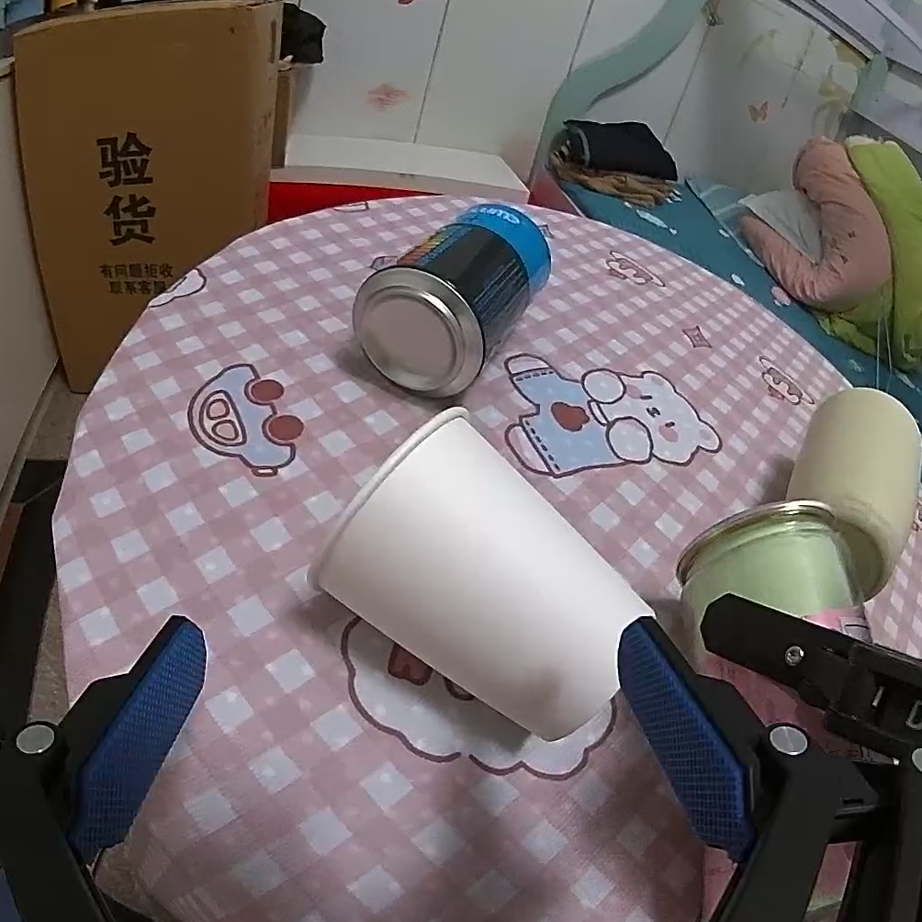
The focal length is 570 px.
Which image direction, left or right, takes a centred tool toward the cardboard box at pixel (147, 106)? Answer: left
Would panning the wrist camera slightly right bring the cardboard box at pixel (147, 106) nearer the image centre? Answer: no
